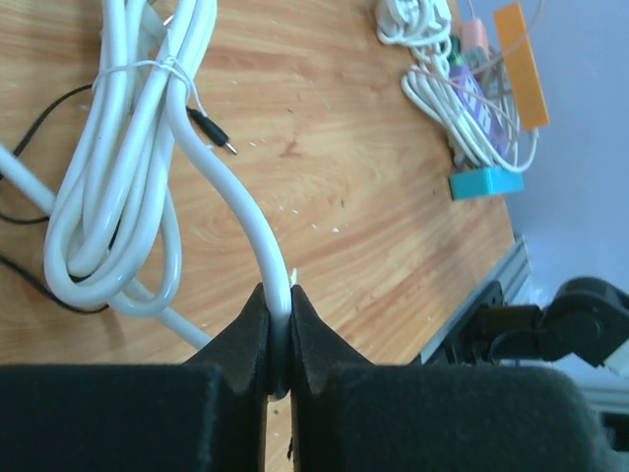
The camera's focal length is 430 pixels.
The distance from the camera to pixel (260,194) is 27.1 cm.
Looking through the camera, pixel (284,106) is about 30.4 cm away.
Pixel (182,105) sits 15.0 cm from the camera.
